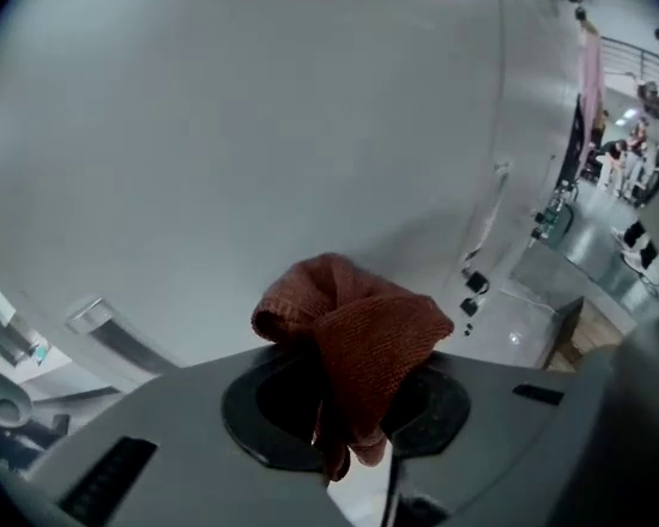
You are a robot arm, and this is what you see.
Q1. Give me the depth of the red cloth at <358, 328>. Report lengths in inches. A rough figure will do.
A1. 3 inches

Q2. For this image, is the camera closer to the surface at <425, 359> or not, when compared with the surface at <297, 323>? Write 1 for yes and 0 for no.
A2. 1

Q3. The surface at <251, 362> — depth in inches? A rough figure will do.
A3. 3 inches

Q4. the depth at the surface at <422, 361> in inches? A rough figure will do.
A4. 3 inches

Q5. In this picture, how far from the camera is the surface at <333, 332> in inches? A rough figure will do.
A5. 3 inches

Q6. Tell me the distance from the viewpoint to the surface at <270, 361>. Report lengths in inches. A rough figure will do.
A6. 3 inches

Q7. What's the distance to the surface at <399, 329> from the camera position in inches? A rough figure will do.
A7. 3 inches

